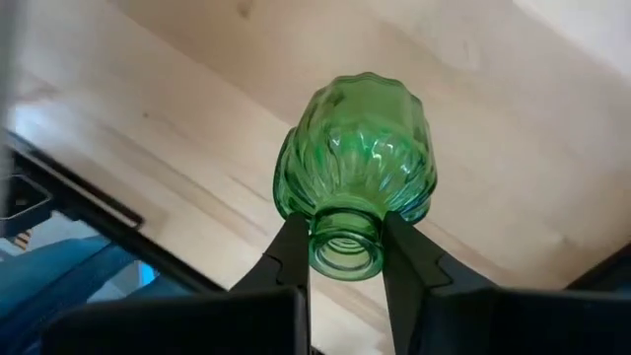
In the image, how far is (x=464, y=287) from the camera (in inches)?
2.41

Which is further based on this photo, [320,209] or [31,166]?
[31,166]

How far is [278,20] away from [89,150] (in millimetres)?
222

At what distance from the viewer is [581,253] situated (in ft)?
0.787

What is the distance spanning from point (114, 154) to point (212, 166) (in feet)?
0.325

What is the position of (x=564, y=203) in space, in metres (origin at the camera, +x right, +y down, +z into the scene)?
(0.180, 0.020, 0.228)

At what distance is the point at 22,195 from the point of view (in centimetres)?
29.1

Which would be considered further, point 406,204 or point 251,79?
point 251,79

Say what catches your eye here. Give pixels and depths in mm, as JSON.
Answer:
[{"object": "green vase", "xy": [357, 162], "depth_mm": 106}]

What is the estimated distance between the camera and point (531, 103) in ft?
0.679

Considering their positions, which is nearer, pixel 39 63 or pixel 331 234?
pixel 331 234

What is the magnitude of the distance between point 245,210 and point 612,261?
28.2 centimetres

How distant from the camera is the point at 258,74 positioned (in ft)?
0.777

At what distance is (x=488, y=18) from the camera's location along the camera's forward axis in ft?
0.636

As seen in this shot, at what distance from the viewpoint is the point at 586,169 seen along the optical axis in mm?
216

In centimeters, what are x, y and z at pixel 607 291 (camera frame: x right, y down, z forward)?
(20.4, 8.0, 22.0)

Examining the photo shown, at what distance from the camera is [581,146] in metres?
0.211
